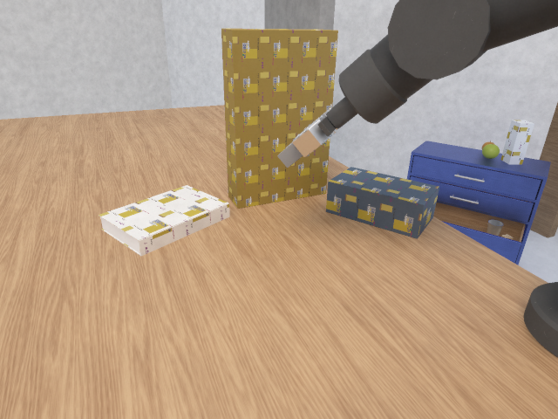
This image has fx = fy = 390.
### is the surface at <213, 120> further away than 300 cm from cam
No

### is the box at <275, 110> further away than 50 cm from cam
Yes

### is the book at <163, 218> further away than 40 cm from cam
Yes

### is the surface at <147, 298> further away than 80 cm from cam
No

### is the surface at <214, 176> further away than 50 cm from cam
Yes

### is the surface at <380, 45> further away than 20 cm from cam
Yes

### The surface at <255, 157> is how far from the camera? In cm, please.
Somewhere near 68.8 cm.

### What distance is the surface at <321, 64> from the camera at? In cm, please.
About 66.7 cm from the camera.

